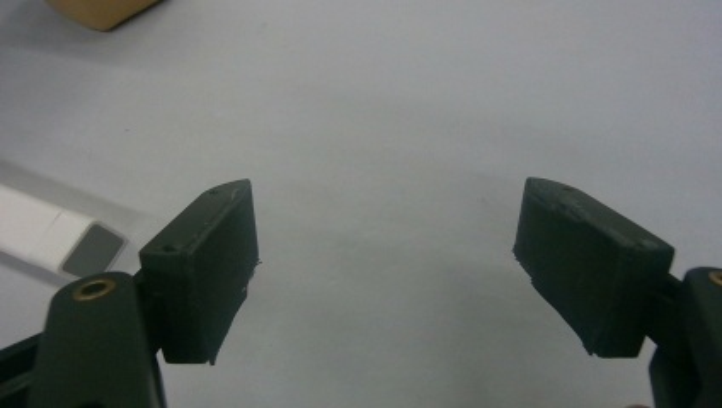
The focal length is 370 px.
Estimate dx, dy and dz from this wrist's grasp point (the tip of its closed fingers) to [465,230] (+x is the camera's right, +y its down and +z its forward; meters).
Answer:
(0.028, 0.003, 0.018)

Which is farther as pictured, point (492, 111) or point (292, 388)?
point (492, 111)

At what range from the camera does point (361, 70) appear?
168 mm

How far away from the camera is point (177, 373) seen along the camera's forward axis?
115 millimetres

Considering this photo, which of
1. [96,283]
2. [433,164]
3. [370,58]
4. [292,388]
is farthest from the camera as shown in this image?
[370,58]

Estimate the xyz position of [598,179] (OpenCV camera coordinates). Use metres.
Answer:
(0.088, -0.009, 0.135)

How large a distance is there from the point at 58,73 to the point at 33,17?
0.05 meters

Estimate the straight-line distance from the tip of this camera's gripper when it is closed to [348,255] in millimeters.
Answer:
24

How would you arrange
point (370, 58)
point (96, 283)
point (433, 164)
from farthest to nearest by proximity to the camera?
point (370, 58) → point (433, 164) → point (96, 283)

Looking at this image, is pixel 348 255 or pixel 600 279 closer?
pixel 600 279

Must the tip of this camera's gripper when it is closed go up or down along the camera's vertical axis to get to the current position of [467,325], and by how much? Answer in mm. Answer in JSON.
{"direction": "down", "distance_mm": 32}

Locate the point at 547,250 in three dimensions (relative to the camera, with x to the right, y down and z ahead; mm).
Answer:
(43, 11, 85)

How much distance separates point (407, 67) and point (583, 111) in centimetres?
7.5

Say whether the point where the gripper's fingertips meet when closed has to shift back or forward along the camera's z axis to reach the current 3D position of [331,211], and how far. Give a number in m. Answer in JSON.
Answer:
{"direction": "forward", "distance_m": 0.024}

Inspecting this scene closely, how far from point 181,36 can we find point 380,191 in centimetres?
13.6

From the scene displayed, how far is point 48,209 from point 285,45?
118mm

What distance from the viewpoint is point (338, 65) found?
17.1cm

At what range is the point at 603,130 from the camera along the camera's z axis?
0.14 metres

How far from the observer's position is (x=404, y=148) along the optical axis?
0.15 m

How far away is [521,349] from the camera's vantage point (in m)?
0.11

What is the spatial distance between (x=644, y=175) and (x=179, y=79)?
0.652 feet

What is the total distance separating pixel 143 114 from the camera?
164mm

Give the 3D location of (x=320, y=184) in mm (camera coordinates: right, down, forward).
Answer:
(-15, -7, 142)

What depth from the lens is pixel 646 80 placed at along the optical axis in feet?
0.51

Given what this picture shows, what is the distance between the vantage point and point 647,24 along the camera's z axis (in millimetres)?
168

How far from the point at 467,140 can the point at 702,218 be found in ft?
0.27

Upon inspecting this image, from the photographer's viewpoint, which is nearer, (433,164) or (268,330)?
(268,330)
